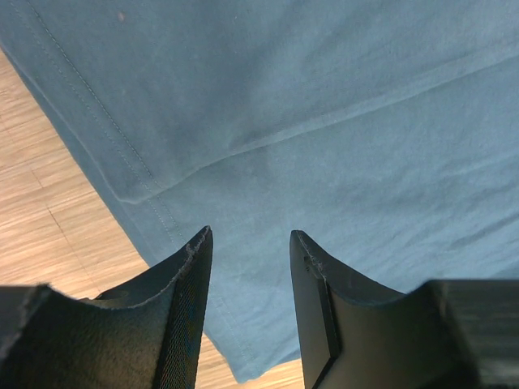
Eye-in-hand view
the blue cloth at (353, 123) L-R distance from jaws:
right: 2.2 inches
forward fingertip travel left to the blue cloth:
2.4 inches
